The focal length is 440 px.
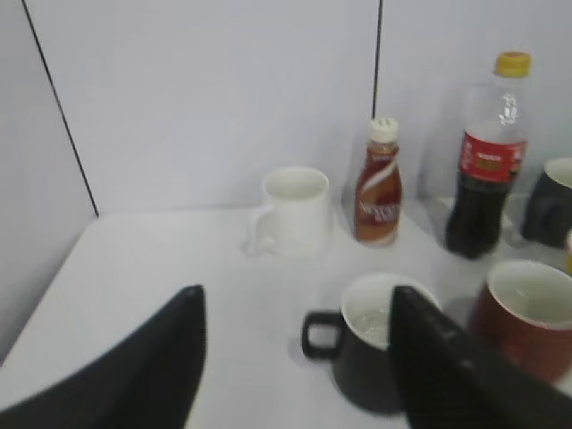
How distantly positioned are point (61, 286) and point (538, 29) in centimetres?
63.9

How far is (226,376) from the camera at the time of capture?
408mm

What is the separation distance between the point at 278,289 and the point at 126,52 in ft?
1.085

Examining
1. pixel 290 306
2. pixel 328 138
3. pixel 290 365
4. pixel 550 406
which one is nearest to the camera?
pixel 550 406

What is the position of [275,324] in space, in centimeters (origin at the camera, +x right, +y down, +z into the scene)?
(-1.1, 13.0, 45.8)

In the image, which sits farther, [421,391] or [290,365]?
[290,365]

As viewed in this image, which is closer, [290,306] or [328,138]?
[290,306]

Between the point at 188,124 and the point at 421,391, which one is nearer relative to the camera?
the point at 421,391

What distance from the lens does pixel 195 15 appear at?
1.651 ft

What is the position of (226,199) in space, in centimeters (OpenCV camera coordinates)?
(-8.7, 0.0, 64.5)

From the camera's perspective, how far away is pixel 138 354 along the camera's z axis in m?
0.083

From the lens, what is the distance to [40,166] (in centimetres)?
53.2

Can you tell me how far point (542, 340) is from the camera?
0.347m

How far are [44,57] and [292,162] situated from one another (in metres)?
0.330

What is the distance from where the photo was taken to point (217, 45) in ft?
1.711

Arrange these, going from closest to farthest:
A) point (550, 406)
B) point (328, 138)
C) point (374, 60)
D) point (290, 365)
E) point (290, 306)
1. point (550, 406)
2. point (290, 365)
3. point (290, 306)
4. point (374, 60)
5. point (328, 138)

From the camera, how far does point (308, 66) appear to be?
539 mm

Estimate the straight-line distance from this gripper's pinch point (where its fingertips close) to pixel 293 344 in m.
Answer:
0.334

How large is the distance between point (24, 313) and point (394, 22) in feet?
1.805

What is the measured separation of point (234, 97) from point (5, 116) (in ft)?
0.827

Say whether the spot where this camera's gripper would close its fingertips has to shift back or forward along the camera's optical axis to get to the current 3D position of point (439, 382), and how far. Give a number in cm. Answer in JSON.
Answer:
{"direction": "back", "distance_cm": 3.5}

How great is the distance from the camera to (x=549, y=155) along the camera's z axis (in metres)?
0.622

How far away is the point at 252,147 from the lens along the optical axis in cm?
59.9

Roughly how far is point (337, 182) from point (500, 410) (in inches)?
22.62

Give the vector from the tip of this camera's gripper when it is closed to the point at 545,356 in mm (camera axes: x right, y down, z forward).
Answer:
(204, 93, 232)

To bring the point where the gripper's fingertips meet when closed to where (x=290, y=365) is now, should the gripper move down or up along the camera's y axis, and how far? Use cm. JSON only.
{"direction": "down", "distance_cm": 12.5}

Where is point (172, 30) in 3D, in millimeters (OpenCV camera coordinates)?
(-132, -195, 512)
